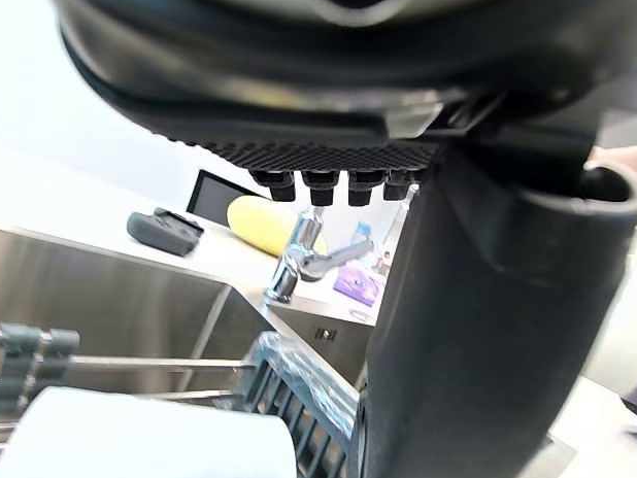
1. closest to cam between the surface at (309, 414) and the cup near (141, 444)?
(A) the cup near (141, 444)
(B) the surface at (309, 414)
(A)
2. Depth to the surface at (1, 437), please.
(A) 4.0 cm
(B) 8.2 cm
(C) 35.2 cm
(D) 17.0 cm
(D)
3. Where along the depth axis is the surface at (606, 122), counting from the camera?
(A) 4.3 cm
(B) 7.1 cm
(A)
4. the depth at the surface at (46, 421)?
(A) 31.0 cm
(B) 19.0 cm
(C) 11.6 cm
(C)
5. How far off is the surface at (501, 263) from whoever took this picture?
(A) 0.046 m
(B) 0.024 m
(A)
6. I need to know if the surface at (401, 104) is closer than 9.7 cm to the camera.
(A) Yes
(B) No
(A)
